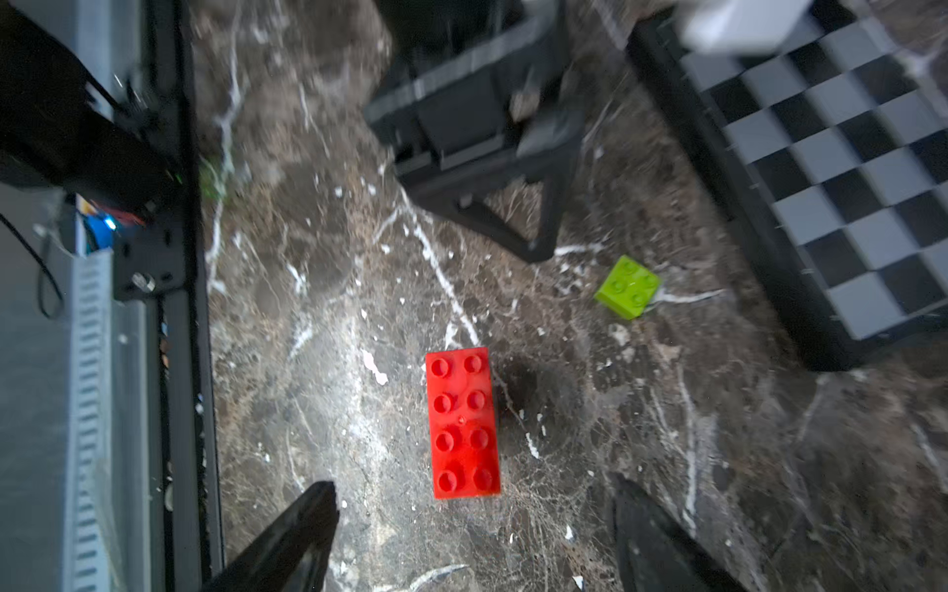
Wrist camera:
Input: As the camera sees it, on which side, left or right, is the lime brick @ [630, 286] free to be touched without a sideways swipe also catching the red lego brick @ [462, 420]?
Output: Right.
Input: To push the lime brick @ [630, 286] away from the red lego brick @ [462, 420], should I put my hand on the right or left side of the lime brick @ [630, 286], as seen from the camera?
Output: Left.
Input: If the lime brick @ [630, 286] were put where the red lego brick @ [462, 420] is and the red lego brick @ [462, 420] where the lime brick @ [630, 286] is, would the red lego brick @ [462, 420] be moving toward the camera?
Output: No.
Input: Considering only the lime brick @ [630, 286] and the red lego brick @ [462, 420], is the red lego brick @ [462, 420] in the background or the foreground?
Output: The foreground.
